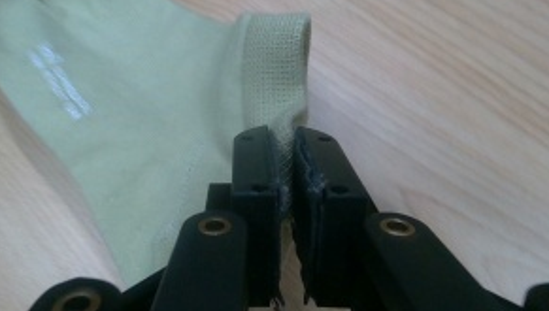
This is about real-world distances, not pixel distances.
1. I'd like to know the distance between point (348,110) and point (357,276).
82 mm
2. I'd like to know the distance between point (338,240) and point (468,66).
111 mm
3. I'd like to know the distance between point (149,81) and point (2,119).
62 mm
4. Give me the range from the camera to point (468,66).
158 mm
